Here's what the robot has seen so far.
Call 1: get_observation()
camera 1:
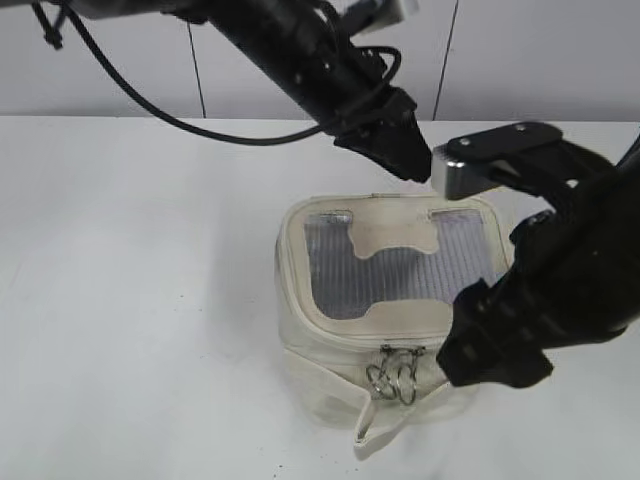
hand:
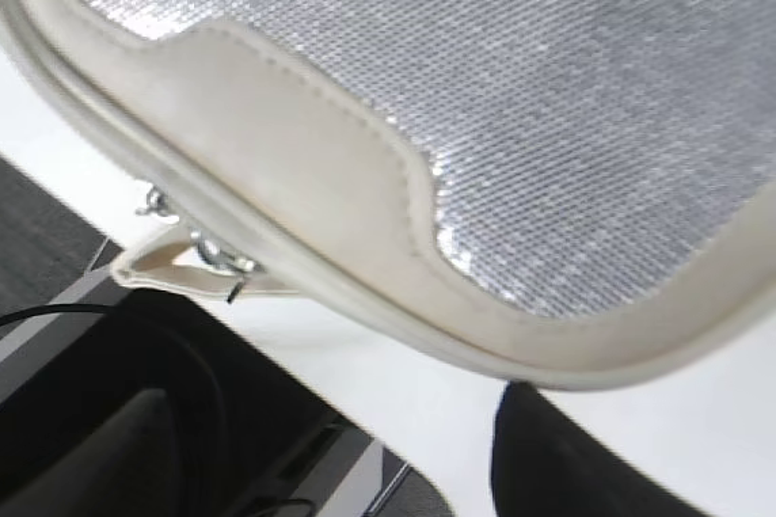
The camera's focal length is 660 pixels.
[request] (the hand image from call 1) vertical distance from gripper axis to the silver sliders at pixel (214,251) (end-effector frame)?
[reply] 2.4 cm up
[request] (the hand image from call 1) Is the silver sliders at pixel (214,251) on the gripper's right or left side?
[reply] left
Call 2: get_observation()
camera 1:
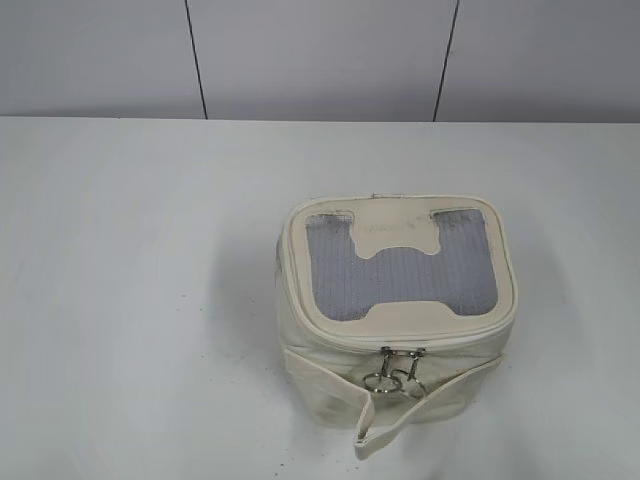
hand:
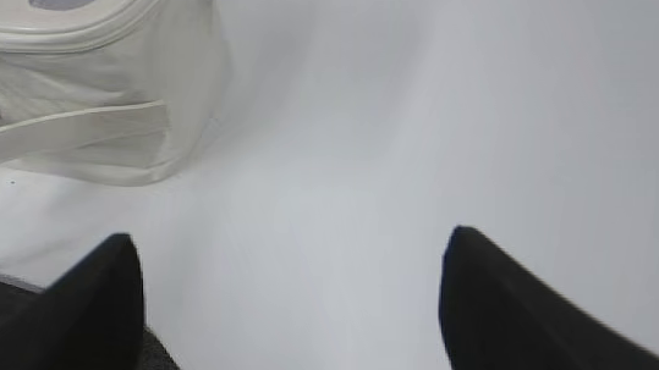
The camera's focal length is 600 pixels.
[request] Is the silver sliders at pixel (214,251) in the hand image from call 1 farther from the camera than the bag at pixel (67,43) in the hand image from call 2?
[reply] no
